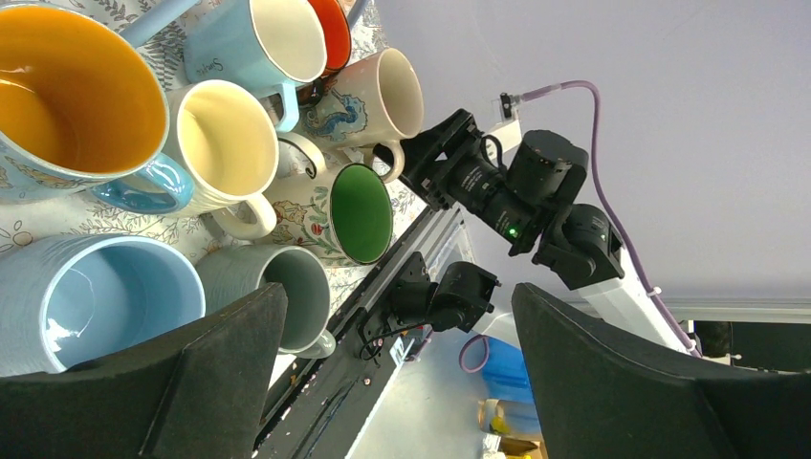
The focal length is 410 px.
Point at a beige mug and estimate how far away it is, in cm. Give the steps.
Location: (367, 114)
Endpoints: (348, 146), (397, 51)
Size in pixels = √((397 - 348)² + (146 - 51)²) = 107 px
Physical size ≈ 11.0 cm
Depth = focal length · physical size / size in pixels = 410 · 11.0 / 107 = 42.1 cm
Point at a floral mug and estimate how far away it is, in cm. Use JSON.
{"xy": [330, 203], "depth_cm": 36.5}
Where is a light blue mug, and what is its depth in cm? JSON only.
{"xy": [254, 42], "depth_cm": 30.6}
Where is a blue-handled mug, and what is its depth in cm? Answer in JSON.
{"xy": [82, 107], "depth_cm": 25.9}
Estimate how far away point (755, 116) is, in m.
0.59
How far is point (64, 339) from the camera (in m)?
0.28
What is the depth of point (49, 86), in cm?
25.5
